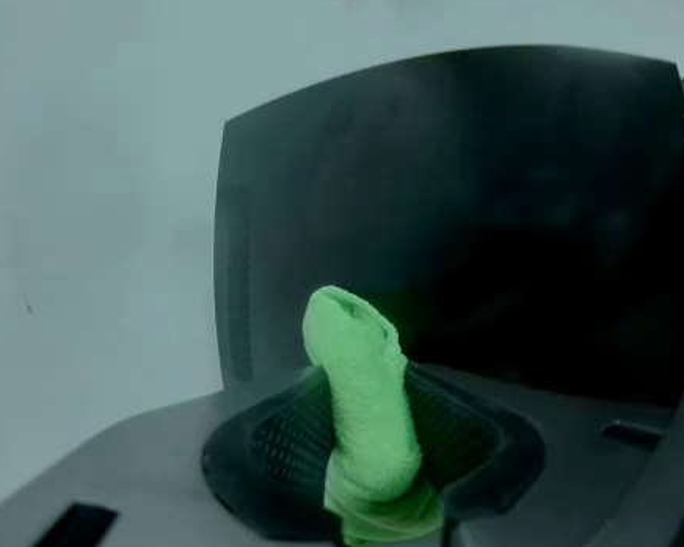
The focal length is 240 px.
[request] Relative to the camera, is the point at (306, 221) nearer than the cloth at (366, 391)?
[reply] no
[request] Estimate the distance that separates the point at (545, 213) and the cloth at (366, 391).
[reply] approx. 11 cm
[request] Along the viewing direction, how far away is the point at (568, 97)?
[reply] approx. 6 cm
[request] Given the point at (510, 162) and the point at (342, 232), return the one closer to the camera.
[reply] the point at (510, 162)
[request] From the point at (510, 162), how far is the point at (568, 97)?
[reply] approx. 4 cm
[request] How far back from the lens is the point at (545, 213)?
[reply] approx. 8 cm
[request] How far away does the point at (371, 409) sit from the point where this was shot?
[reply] approx. 9 cm
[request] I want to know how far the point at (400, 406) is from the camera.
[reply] approx. 9 cm
